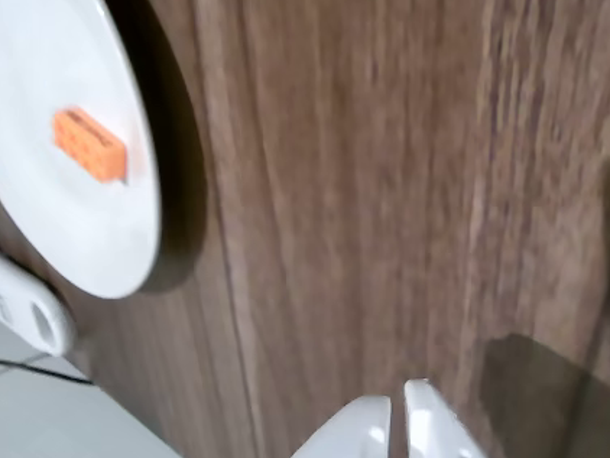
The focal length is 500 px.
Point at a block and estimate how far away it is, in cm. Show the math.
Pixel: (90, 146)
Edge pixels: (54, 115), (126, 175)
Apparent size = √((126 - 54)² + (175 - 115)²) = 94 px
Physical size ≈ 4.2 cm
Distance = focal length · physical size / apparent size = 500 · 4.2 / 94 = 22.3 cm
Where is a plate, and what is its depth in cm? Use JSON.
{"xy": [2, 12], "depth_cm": 24.7}
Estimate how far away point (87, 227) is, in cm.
27.5
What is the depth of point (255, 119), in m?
0.17
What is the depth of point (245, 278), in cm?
21.3
